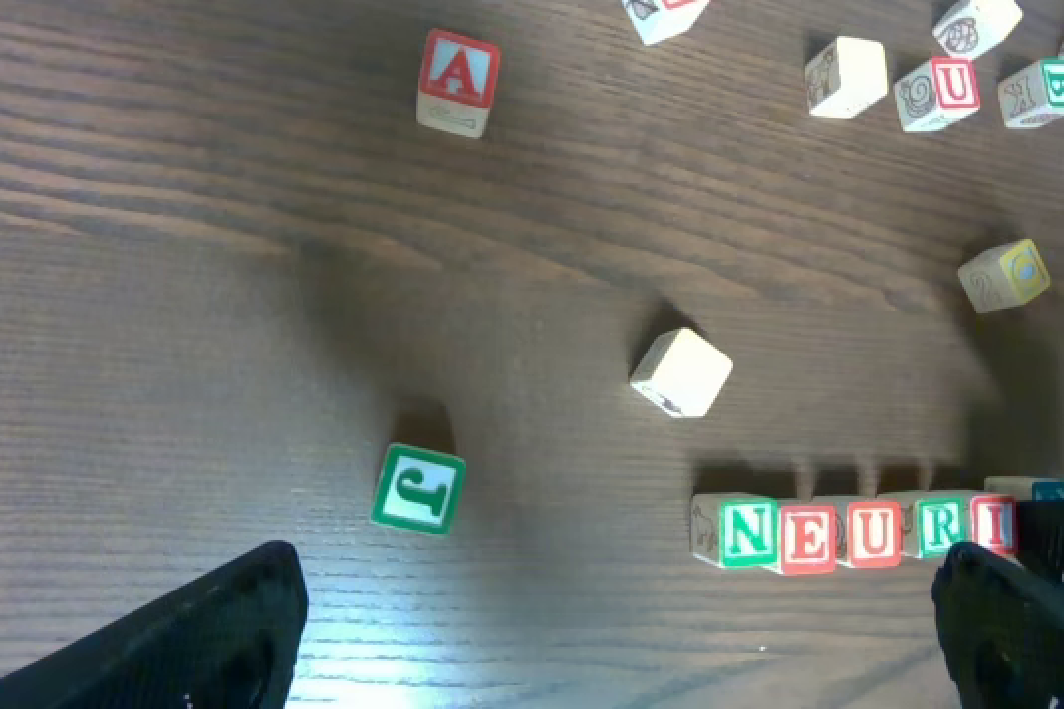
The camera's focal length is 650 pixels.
### How much is the distance from the green cube at (421,478) to the pale-sided cube at (845,72)? Measure in inches. Reply in plain English.
The Euclidean distance from the green cube at (421,478) to the pale-sided cube at (845,72) measures 11.3 inches.

### Can you tell me which is farther away, the pale-sided cube at (845,72) or the green cube at (421,478)? Reply in plain English.
Between the pale-sided cube at (845,72) and the green cube at (421,478), the greater distance from the camera belongs to the pale-sided cube.

### Planning a pinch grasp on the green cube at (421,478): how wide is it? Measure in inches. Reply in plain English.
For the green cube at (421,478), the width is 1.1 inches.

### Tell me the width of the pale-sided cube at (845,72) in the real world. Measure in inches. Reply in plain English.
The pale-sided cube at (845,72) measures 1.6 inches across.

